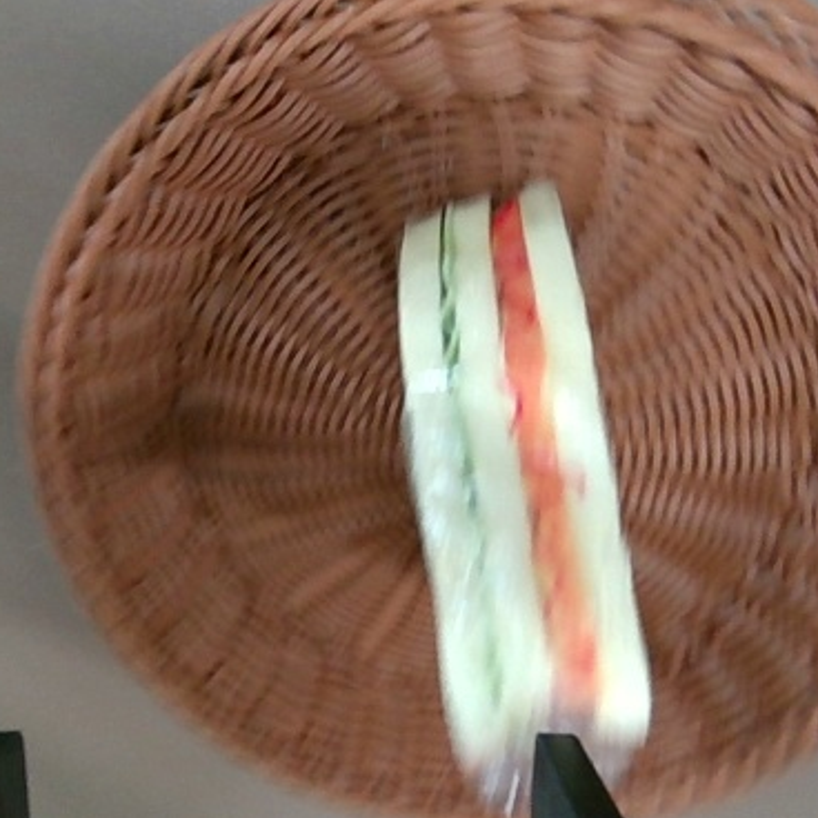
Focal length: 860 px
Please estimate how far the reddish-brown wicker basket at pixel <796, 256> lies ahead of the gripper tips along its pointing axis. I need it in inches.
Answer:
4.5
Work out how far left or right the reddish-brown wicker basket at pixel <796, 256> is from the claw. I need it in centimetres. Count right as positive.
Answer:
+14.8
